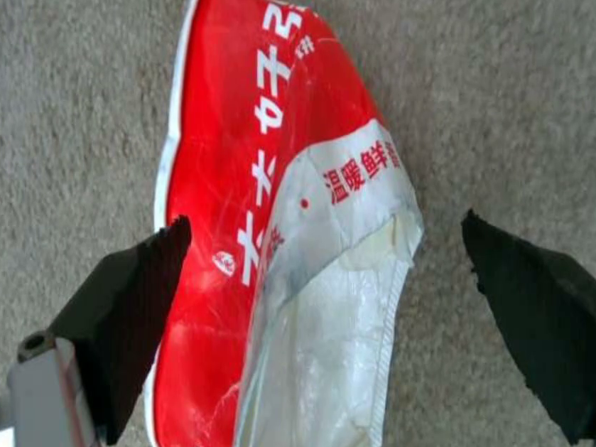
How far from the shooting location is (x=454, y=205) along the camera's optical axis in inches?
4.98

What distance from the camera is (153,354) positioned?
3.91 inches

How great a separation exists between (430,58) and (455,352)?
3.25 inches

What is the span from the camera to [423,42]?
123 mm

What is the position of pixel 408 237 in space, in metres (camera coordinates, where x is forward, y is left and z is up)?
(0.123, -0.039, -0.004)

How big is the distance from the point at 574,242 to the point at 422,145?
5.5 centimetres

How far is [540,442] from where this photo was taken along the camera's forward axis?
0.124 m

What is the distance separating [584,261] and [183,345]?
0.496 feet

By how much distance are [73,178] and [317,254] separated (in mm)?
160

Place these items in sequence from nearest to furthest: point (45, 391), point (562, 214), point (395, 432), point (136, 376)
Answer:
point (45, 391), point (136, 376), point (562, 214), point (395, 432)

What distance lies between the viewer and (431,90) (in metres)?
0.124

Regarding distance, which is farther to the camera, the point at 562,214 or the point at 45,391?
the point at 562,214

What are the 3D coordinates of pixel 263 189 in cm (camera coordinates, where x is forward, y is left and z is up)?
(12.6, 1.2, 0.9)

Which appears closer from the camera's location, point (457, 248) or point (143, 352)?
point (143, 352)

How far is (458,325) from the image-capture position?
130 mm

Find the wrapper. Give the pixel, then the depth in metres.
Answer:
(277, 261), 0.079 metres

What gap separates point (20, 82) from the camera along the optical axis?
186 millimetres

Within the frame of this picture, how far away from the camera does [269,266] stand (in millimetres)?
80
